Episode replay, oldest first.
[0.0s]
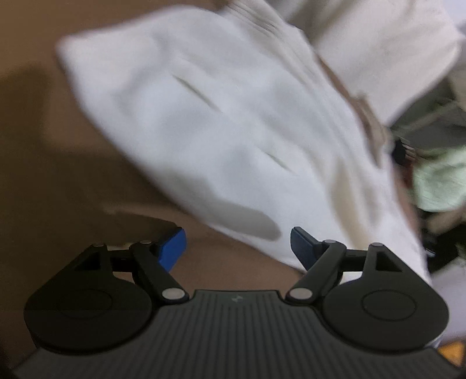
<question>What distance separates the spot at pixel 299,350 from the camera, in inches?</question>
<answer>1.6</answer>
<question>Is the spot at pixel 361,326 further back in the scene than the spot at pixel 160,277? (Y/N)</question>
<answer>N</answer>
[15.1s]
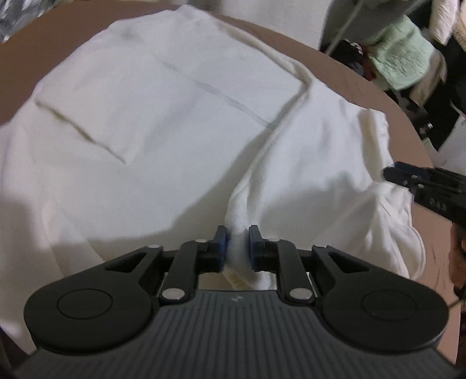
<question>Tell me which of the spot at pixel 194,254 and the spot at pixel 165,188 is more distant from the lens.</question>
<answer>spot at pixel 165,188</answer>
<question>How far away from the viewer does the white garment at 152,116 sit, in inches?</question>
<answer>9.0</answer>
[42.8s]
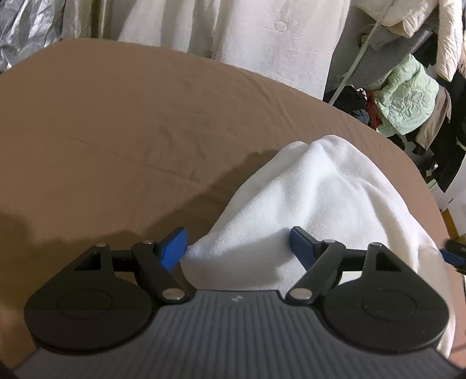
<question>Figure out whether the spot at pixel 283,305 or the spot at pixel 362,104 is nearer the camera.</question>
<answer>spot at pixel 283,305</answer>
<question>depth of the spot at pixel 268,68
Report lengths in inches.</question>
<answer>29.6</answer>
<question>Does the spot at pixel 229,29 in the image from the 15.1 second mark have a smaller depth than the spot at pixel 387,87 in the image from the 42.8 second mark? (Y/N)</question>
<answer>Y</answer>
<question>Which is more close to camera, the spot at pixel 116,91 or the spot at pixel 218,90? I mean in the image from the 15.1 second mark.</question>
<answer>spot at pixel 116,91</answer>
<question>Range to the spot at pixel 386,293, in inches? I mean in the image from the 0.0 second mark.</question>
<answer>2.1</answer>
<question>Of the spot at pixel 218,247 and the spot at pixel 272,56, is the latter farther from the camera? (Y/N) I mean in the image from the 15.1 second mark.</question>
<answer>Y</answer>
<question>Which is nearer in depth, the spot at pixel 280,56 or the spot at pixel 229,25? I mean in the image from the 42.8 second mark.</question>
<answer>spot at pixel 229,25</answer>
